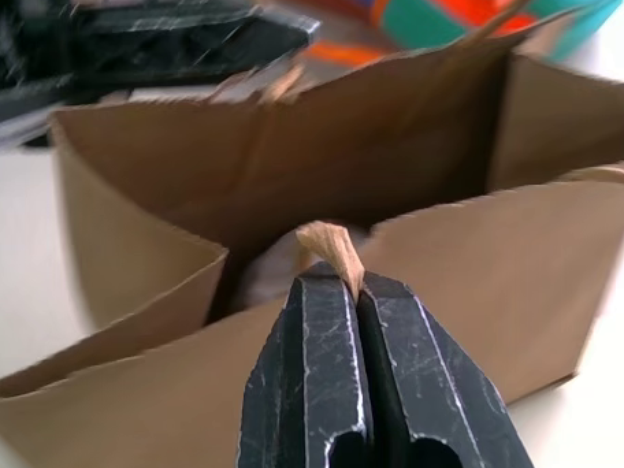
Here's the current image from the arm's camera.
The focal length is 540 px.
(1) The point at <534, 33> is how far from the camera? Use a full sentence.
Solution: The point at <534, 33> lies at roughly 0.189 m from the camera.
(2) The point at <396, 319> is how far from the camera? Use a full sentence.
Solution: The point at <396, 319> lies at roughly 0.074 m from the camera.
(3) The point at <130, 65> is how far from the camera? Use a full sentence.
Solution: The point at <130, 65> lies at roughly 0.169 m from the camera.
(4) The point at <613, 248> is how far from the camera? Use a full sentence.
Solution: The point at <613, 248> lies at roughly 0.172 m from the camera.
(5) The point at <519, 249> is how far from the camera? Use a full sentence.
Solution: The point at <519, 249> lies at roughly 0.147 m from the camera.
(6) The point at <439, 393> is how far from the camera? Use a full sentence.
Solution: The point at <439, 393> lies at roughly 0.063 m from the camera.
